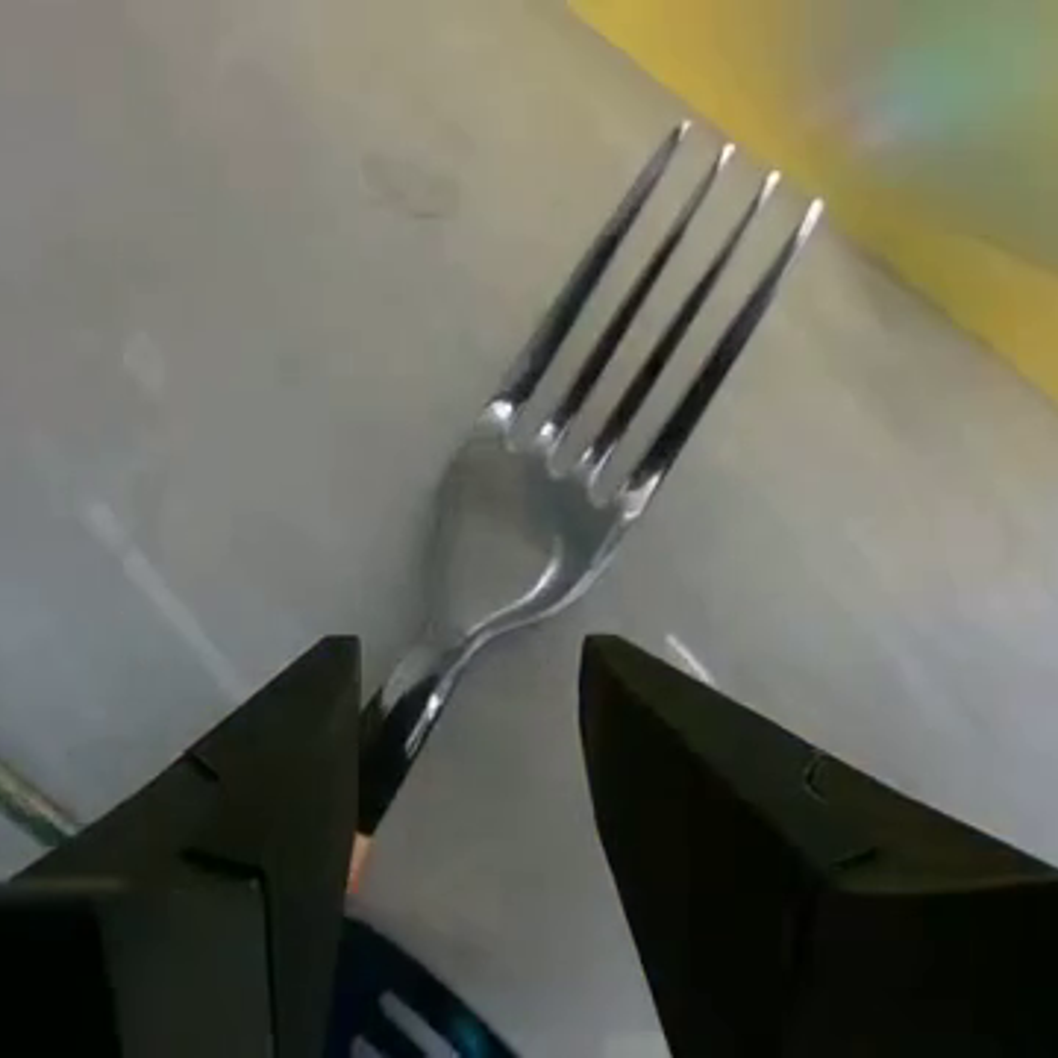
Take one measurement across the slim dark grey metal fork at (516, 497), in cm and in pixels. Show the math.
Real size ≈ 2.3 cm
Edge pixels: (457, 459), (608, 556)
Size in the image = √((608 - 457)² + (556 - 459)²) = 179 px
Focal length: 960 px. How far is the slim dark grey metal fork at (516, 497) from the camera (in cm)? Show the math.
Distance = focal length × real size / size in the image = 960 × 2.3 / 179 = 12.3 cm
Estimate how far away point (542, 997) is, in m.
0.11
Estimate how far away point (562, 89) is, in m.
0.13
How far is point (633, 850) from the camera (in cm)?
9.2
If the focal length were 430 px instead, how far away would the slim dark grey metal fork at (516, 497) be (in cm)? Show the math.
Distance = focal length × real size / size in the image = 430 × 2.3 / 179 = 5.5 cm
